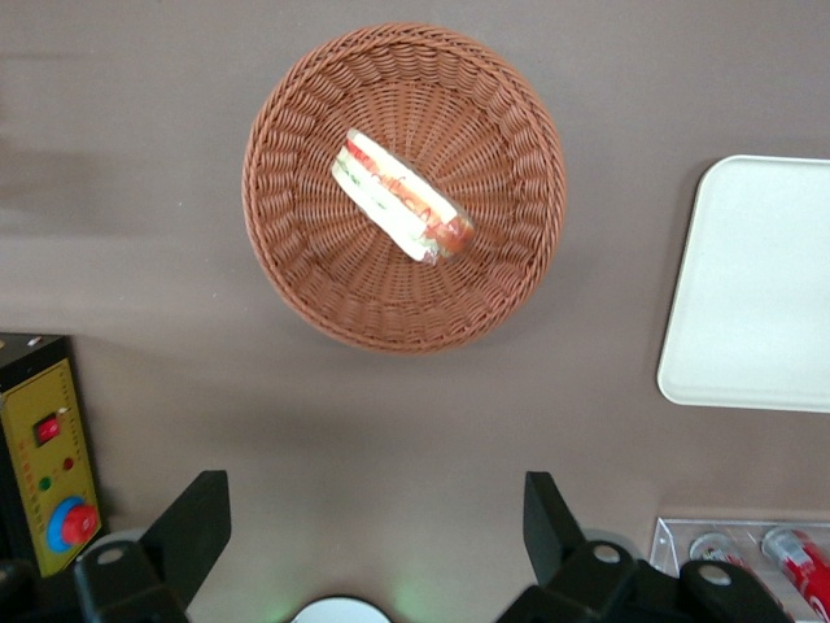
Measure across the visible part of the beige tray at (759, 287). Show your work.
Real size: about 27.2 cm
Edges: (742, 407), (755, 156)
Size in the image = sqrt((755 - 742)^2 + (407 - 156)^2) = 251 px
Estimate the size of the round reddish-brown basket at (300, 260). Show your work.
Real size: about 28.7 cm
Edges: (403, 25), (403, 352)
Size in the image = 352 - 25 = 327 px
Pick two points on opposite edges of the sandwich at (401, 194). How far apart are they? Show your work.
Real size: about 5.3 cm
Edges: (377, 225), (418, 175)
Size in the image = sqrt((418 - 377)^2 + (225 - 175)^2) = 65 px
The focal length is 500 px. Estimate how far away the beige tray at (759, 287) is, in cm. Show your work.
Distance from the camera = focal length * real size / size in the image = 500 * 27.2 / 251 = 54.2 cm
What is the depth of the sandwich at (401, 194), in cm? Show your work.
Distance from the camera = focal length * real size / size in the image = 500 * 5.3 / 65 = 40.8 cm
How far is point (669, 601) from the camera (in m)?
0.10
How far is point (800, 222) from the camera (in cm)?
49.9
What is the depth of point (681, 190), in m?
0.49
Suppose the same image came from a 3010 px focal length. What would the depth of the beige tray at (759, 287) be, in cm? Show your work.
Distance from the camera = focal length * real size / size in the image = 3010 * 27.2 / 251 = 326.2 cm
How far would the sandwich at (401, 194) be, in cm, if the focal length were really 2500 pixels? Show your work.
Distance from the camera = focal length * real size / size in the image = 2500 * 5.3 / 65 = 203.8 cm
